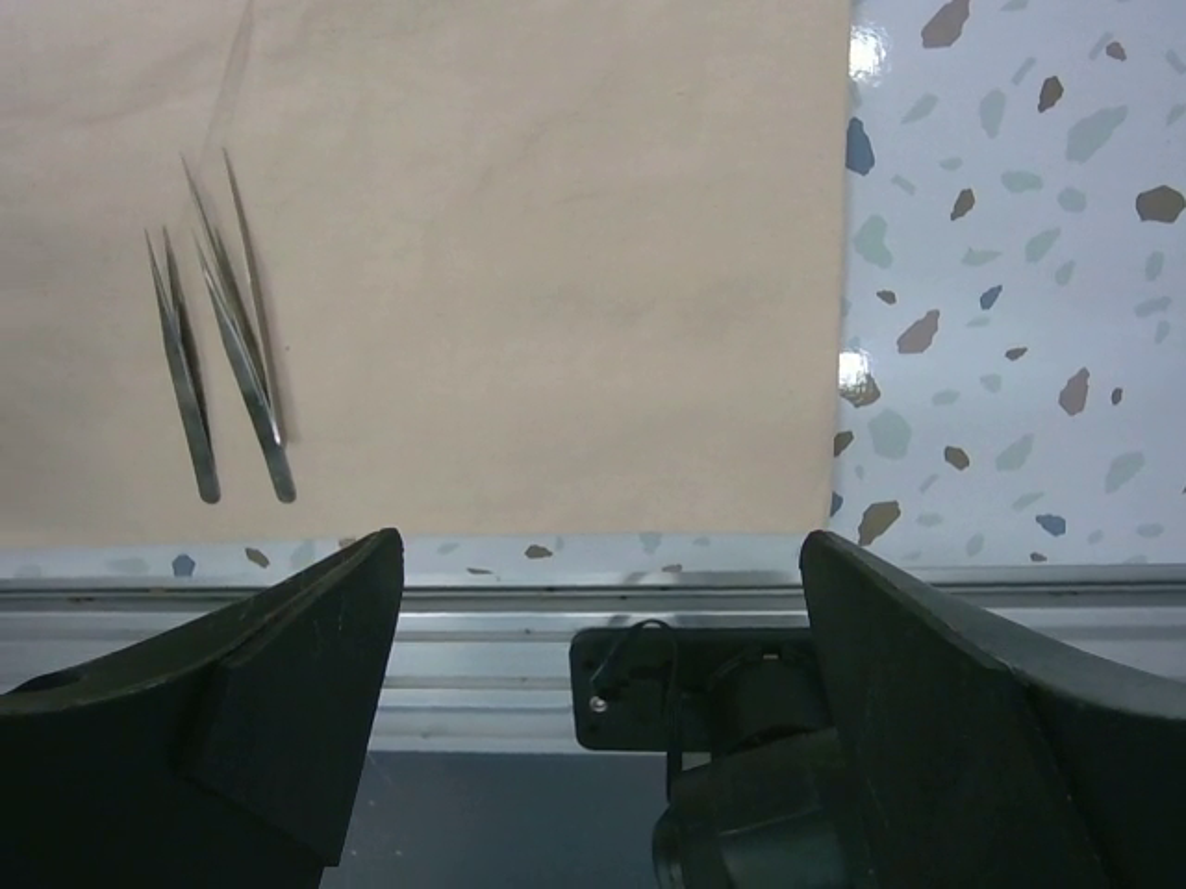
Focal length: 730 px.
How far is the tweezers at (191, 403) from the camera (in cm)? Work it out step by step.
Actual span ≈ 11.7 cm
Edge pixels: (163, 262), (211, 502)
Apparent span = √((211 − 163)² + (502 − 262)²) = 245 px
Distance from the camera = focal length × actual span / apparent span = 730 × 11.7 / 245 = 34.9 cm
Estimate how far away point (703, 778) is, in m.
0.27
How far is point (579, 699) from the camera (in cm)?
38.0
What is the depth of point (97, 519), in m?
0.37
